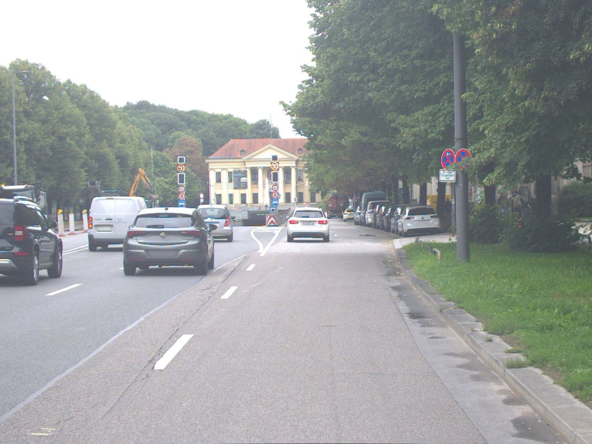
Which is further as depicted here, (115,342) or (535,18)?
(535,18)

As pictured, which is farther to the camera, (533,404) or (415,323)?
(415,323)

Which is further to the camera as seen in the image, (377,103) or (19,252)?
(377,103)

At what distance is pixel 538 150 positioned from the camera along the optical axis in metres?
19.8

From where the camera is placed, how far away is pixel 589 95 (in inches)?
616

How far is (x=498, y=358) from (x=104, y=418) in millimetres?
4246

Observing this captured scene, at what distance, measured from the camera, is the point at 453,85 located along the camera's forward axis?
28.5m

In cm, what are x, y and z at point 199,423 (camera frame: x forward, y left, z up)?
(891, 68, -141)

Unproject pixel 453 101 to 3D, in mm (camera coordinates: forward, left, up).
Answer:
(28605, -3566, 2709)

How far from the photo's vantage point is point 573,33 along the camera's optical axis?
59.7ft

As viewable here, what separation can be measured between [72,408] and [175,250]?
16.6m

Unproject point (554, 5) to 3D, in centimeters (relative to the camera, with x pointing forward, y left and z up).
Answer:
(1571, -321, 268)

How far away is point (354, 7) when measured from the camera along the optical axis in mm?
30089

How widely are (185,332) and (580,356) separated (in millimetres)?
5674

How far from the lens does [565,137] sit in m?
19.8

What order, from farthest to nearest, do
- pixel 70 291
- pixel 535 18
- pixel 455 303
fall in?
pixel 70 291 → pixel 455 303 → pixel 535 18

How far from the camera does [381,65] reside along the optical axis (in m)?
32.3

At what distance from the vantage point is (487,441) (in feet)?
26.9

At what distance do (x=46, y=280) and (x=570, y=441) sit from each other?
18.9 meters

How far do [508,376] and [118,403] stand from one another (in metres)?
3.46

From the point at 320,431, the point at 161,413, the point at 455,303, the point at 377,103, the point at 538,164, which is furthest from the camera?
the point at 377,103

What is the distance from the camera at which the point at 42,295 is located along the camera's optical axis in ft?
69.8

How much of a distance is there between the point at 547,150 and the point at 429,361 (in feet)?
27.4
